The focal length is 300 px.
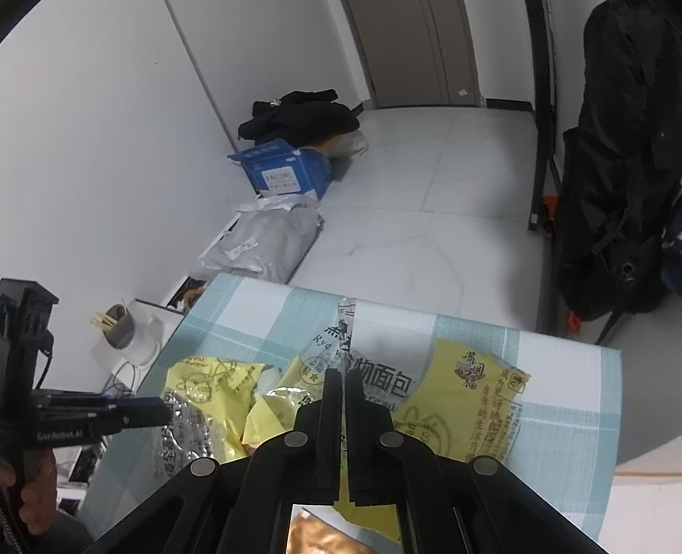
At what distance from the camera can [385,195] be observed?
1179mm

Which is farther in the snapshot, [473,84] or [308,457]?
[473,84]

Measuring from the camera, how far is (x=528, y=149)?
1212 mm

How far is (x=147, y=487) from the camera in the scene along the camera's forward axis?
189 millimetres

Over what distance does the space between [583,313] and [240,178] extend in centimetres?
127.7

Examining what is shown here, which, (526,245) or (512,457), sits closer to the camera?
(512,457)

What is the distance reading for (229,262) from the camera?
0.908m

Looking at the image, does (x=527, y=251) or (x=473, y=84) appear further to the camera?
(x=473, y=84)

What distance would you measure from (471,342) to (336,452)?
175mm

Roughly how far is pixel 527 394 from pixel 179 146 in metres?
1.186

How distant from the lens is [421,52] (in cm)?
166.6

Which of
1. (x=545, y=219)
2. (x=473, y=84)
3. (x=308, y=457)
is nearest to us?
(x=308, y=457)

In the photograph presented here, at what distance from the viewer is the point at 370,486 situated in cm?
6.0

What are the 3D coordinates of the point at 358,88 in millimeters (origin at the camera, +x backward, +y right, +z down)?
(-2039, 130, -1492)

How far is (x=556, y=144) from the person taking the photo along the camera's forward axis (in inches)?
35.86

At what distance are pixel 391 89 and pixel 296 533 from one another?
98.60 inches

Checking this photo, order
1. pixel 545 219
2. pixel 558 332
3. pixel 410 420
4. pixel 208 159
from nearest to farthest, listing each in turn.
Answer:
1. pixel 410 420
2. pixel 558 332
3. pixel 545 219
4. pixel 208 159

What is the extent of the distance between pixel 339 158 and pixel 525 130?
1.120 metres

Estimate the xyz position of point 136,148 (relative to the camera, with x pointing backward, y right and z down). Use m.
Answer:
(-0.774, -0.680, -0.444)

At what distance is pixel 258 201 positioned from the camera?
119.4cm

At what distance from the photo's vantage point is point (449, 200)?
1053 millimetres

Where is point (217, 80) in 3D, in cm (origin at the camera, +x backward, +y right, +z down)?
(-99.1, -51.3, -83.5)

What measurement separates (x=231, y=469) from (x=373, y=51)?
2480 mm
